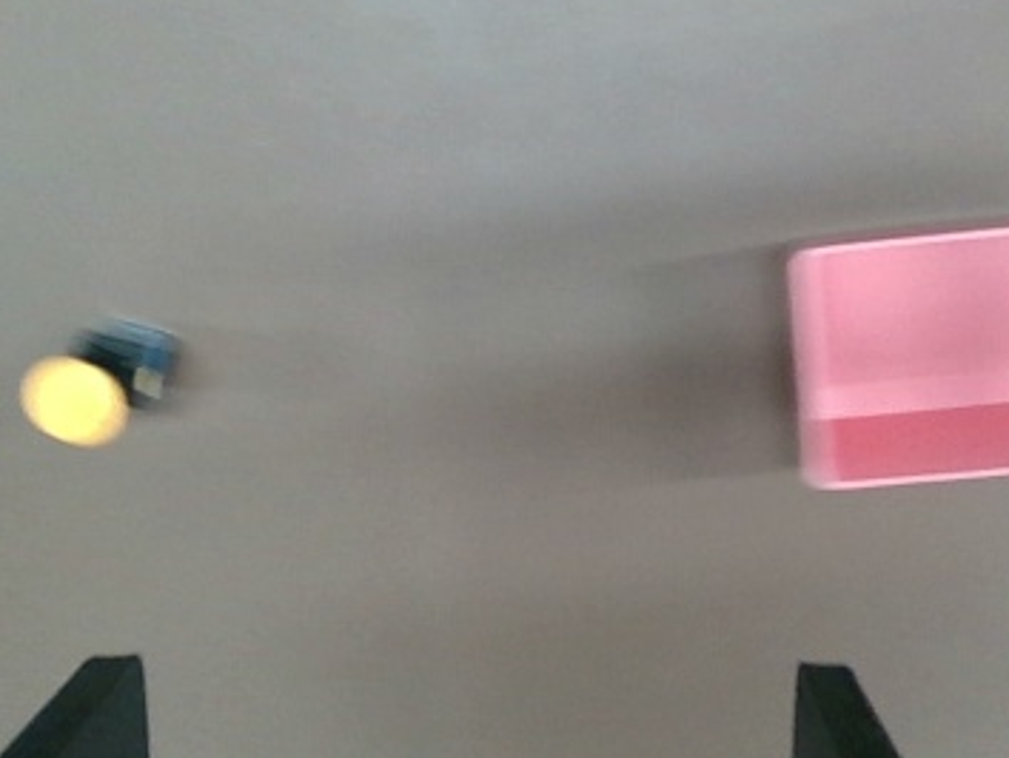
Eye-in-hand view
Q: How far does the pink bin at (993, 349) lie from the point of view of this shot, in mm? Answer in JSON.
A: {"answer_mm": 540}
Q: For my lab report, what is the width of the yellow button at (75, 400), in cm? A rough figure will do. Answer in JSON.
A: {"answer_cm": 5}
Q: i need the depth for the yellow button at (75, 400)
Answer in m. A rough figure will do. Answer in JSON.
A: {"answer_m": 0.48}
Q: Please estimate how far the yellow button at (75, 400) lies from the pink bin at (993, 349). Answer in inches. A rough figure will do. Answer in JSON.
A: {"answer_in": 17}
